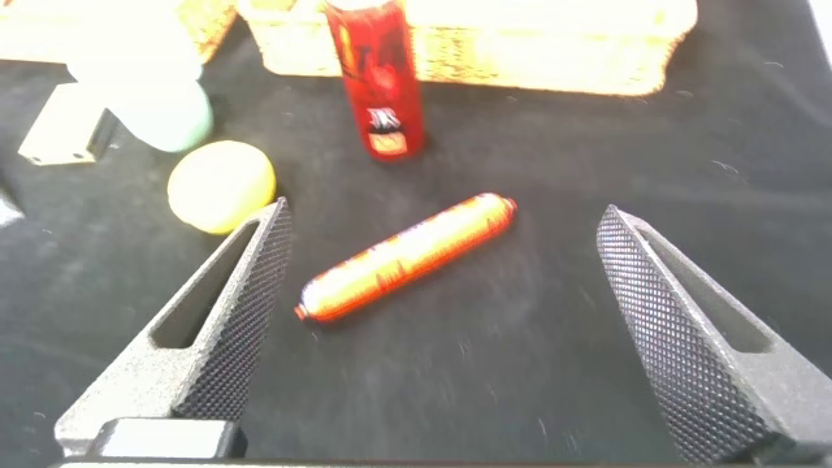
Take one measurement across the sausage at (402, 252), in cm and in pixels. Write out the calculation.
Physical size ≈ 3.5 cm
Endpoints: (394, 236), (416, 279)
Size in pixels = sqrt((416 - 394)^2 + (279 - 236)^2) = 48 px
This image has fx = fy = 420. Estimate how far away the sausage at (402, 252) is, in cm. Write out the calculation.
Depth = focal length * physical size / size in pixels = 420 * 3.5 / 48 = 30.6 cm
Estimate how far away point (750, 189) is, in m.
0.314
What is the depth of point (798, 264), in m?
0.280
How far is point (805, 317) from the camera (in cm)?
26.3
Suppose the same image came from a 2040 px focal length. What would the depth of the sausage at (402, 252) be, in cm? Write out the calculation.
Depth = focal length * physical size / size in pixels = 2040 * 3.5 / 48 = 148.8 cm
